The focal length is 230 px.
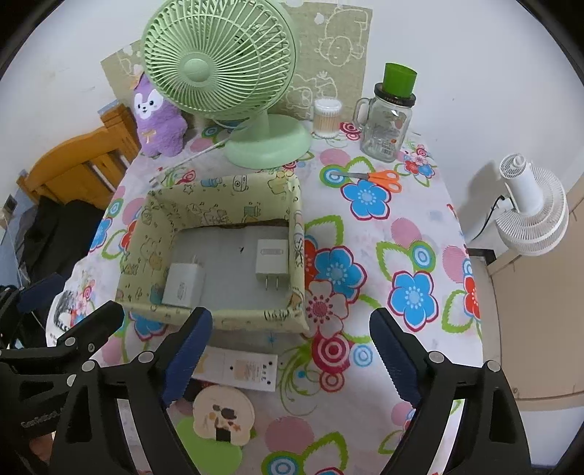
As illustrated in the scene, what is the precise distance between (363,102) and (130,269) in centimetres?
43.5

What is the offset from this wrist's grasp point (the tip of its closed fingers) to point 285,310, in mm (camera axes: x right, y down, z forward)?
(-5, 11, 43)

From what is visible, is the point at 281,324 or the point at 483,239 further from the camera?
the point at 483,239

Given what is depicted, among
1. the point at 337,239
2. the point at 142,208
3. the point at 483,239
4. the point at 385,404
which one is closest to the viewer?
the point at 385,404

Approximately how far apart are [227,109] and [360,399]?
1.316 ft

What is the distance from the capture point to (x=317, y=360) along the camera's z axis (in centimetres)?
24.0

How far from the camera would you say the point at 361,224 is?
31.9 cm

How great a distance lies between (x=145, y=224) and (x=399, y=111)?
1.327ft

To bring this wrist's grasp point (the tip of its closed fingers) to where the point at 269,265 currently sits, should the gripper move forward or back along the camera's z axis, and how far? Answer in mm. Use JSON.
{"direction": "forward", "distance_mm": 133}

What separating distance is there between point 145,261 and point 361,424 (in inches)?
12.78

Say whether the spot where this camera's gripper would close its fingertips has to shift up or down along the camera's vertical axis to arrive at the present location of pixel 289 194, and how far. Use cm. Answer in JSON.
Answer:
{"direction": "up", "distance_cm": 9.9}

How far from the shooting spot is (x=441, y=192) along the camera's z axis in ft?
1.14

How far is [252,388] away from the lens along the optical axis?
0.694ft

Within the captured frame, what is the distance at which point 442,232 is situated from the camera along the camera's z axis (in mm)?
307

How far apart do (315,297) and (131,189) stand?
1.445ft

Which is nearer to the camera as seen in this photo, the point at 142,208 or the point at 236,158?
the point at 142,208

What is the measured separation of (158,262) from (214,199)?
11.0cm

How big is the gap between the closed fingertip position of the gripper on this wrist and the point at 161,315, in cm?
13.5

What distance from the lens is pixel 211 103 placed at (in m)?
0.23

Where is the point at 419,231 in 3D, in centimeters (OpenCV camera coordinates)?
(20.4, -2.9, 31.1)

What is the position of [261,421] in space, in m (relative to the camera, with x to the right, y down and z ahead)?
(-0.033, 0.202, 0.207)

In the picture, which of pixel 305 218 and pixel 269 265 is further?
pixel 305 218

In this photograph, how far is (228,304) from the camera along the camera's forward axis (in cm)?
26.8

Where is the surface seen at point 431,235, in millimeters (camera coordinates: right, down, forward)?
(224, -23, 306)

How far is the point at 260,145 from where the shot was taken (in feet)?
1.25

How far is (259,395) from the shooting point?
0.22 metres

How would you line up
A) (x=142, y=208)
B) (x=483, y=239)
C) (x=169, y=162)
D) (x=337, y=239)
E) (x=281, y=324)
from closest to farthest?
1. (x=281, y=324)
2. (x=142, y=208)
3. (x=337, y=239)
4. (x=169, y=162)
5. (x=483, y=239)
